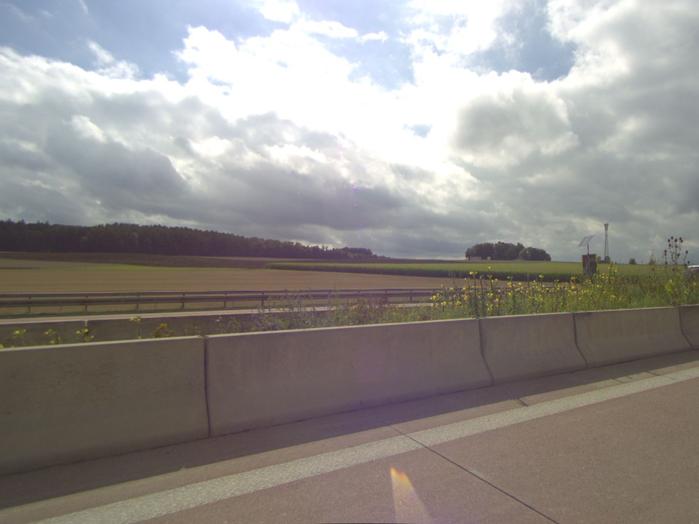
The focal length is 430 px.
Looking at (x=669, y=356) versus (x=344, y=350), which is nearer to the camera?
(x=344, y=350)

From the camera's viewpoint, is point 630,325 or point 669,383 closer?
point 669,383

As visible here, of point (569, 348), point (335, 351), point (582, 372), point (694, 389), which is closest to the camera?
point (335, 351)

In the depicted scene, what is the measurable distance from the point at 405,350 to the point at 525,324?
2206 millimetres

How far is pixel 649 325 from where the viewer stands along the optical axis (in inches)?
309

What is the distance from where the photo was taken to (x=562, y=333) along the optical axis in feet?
21.6

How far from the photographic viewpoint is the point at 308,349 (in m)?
4.45

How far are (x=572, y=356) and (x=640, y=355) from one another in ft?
5.43

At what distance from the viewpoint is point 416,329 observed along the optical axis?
17.0ft

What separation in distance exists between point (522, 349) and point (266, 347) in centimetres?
375

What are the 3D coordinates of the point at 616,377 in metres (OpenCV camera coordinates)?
(3.63, 1.51, 5.68)

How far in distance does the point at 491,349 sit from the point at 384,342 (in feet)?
5.78

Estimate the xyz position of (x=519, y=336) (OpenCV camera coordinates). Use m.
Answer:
(2.44, 1.02, 6.05)

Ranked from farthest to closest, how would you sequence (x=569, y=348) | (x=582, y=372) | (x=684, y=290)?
(x=684, y=290) > (x=569, y=348) > (x=582, y=372)

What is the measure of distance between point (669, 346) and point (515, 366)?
14.2ft

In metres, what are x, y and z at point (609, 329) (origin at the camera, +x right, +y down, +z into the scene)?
(4.49, 1.11, 7.22)

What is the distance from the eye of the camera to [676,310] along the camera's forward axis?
8429mm

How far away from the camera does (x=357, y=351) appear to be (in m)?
4.75

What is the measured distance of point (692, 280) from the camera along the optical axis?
967 cm

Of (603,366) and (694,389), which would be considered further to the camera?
(603,366)

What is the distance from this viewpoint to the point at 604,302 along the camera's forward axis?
771cm

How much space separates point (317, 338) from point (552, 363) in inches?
145

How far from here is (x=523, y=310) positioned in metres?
7.18
